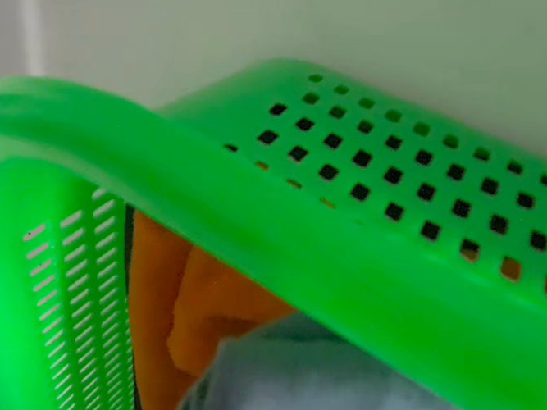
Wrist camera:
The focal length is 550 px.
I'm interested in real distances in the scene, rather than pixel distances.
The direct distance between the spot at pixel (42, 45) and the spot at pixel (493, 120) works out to 17.8 cm.
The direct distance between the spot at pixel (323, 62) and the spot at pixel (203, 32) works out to 4.3 cm.
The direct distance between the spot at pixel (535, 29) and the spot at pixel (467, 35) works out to 1.4 cm.
